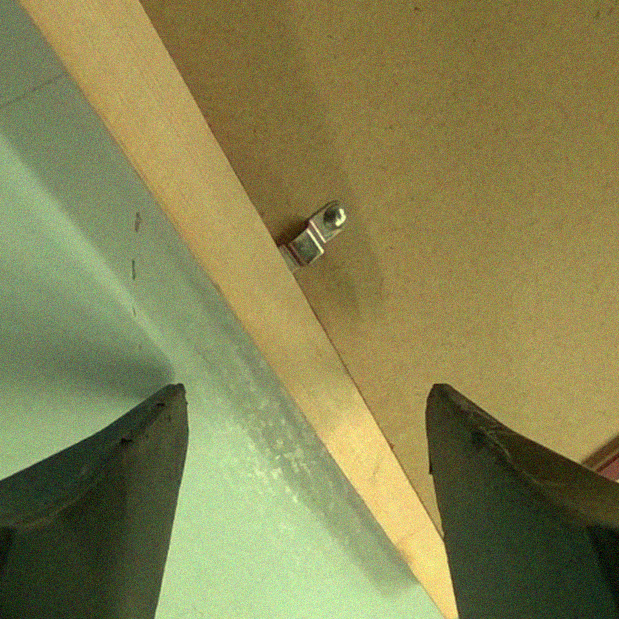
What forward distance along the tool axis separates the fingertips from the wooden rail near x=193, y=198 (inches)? approximately 0.4 inches
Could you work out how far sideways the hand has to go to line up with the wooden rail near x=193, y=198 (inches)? left: 0.8 inches
